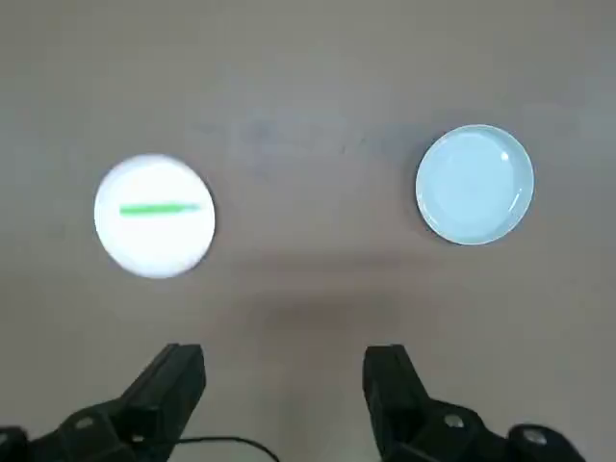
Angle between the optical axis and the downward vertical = 6°
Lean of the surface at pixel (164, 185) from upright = 89°
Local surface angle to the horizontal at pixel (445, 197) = 2°
